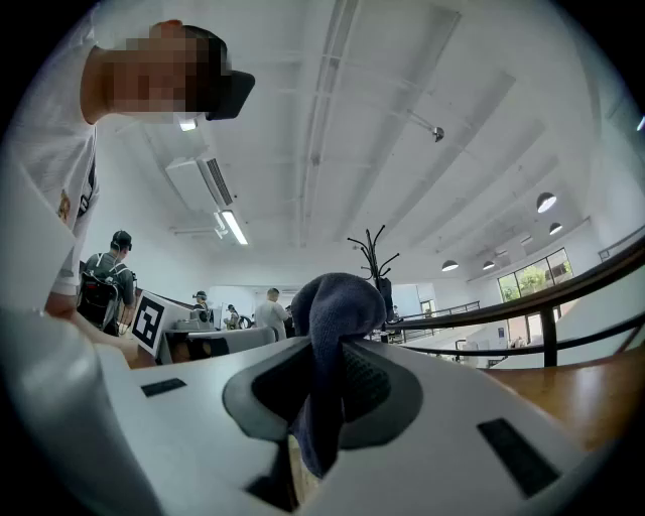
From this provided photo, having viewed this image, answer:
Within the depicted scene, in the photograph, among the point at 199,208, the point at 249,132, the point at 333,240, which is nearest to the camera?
the point at 249,132

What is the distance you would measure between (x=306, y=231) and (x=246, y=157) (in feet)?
9.87

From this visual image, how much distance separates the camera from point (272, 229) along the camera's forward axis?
493.1cm

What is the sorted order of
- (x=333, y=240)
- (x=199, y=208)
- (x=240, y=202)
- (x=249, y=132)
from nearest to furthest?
(x=249, y=132), (x=199, y=208), (x=240, y=202), (x=333, y=240)

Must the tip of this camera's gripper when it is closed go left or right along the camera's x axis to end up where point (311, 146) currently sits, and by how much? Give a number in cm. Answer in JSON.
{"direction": "left", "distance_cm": 23.9}

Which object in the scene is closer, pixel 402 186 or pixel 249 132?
pixel 249 132

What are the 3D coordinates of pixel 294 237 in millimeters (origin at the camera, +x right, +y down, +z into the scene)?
(-1079, -845, 5453)

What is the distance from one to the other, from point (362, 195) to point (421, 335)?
6.17 m

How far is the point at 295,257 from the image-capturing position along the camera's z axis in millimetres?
5865

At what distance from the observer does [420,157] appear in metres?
3.00

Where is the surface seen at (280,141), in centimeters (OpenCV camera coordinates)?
(-87.0, -236.8, 252.5)

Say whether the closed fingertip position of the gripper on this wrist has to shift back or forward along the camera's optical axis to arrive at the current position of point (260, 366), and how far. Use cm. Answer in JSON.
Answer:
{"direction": "back", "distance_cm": 4.3}

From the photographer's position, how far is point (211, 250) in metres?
5.12

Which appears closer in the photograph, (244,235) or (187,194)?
(187,194)

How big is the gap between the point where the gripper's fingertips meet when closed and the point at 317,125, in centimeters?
330.2

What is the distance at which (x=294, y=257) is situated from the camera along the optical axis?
5.86 meters

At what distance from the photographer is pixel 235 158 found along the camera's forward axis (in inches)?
104.51

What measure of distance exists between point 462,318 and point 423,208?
496.6 cm

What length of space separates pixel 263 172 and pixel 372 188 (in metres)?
2.85

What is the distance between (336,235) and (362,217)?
1244mm

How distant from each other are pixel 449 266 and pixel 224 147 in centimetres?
748.1

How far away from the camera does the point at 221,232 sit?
12.160ft

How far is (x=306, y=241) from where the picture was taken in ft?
19.21

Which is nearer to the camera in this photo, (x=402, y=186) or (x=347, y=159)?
(x=347, y=159)

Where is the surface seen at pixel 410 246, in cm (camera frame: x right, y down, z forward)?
(375.7, -61.8, 613.0)

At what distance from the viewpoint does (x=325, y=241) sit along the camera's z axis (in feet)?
19.65

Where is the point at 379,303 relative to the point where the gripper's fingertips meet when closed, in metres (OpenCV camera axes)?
(0.048, -0.021, 0.001)
